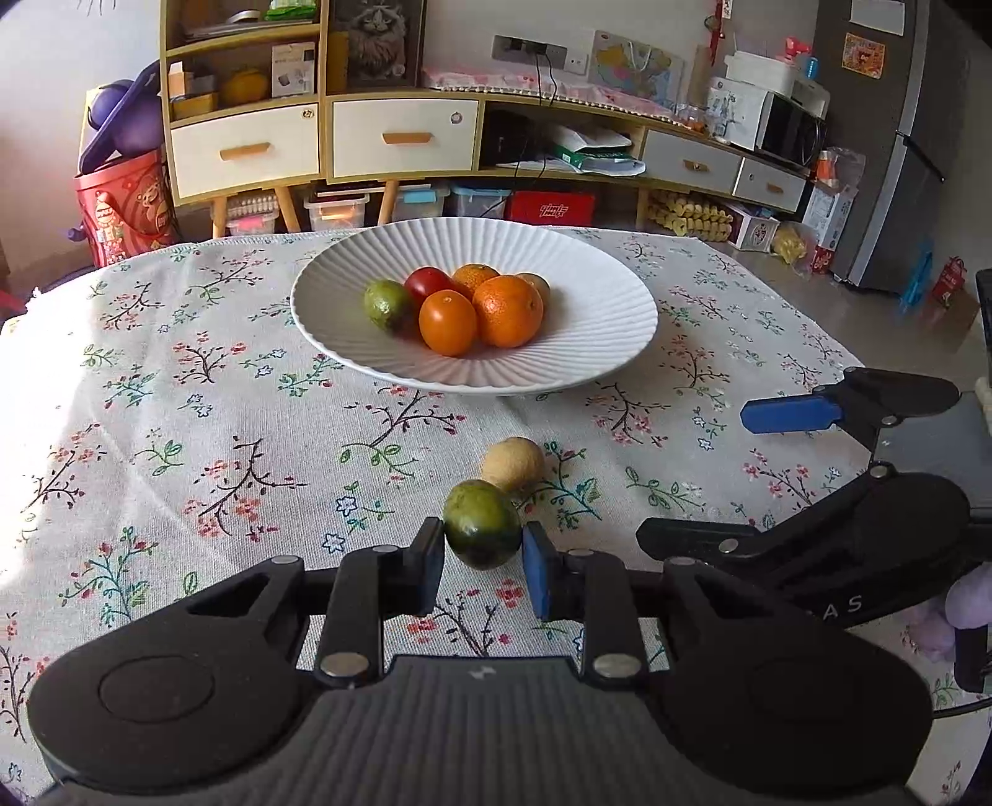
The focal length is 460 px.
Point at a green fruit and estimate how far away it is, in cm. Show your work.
Pixel: (483, 532)
Endpoints: (469, 480), (494, 567)
Apparent size = sqrt((494 - 469)^2 + (567 - 480)^2) = 91 px
Physical size: about 3.0 cm
Distance = focal length * physical size / apparent size = 460 * 3.0 / 91 = 15.2 cm
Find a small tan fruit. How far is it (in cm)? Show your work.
Pixel: (514, 463)
Endpoints: (482, 465), (544, 465)
Apparent size = 544 - 482 = 62 px
Physical size: about 2.6 cm
Distance = focal length * physical size / apparent size = 460 * 2.6 / 62 = 19.3 cm
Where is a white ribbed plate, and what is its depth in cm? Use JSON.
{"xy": [601, 317], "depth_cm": 26.2}
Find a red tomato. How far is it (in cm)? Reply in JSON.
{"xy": [425, 281], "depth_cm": 25.2}
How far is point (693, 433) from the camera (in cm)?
24.2
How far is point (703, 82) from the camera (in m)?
1.248
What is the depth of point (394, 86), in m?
0.996
